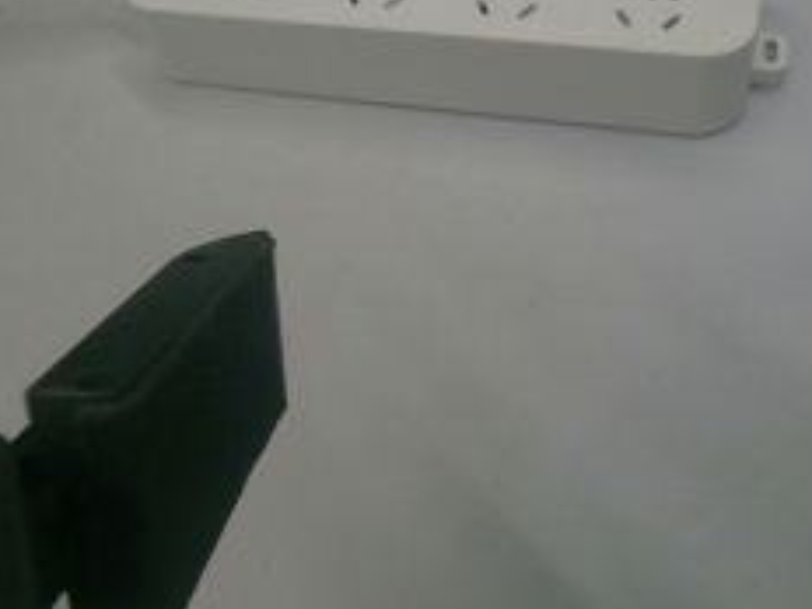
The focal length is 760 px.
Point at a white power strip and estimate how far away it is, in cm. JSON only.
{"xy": [505, 15], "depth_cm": 22.6}
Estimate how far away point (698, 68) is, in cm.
21.2
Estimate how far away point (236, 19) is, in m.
0.24
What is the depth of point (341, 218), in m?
0.22
